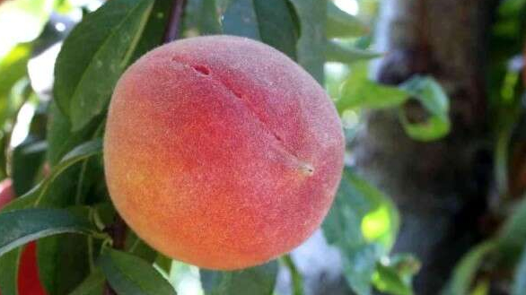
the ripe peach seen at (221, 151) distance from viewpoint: 38 cm
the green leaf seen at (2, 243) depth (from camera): 40 cm
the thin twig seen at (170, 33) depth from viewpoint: 45 cm
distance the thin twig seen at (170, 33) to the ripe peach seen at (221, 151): 8 cm
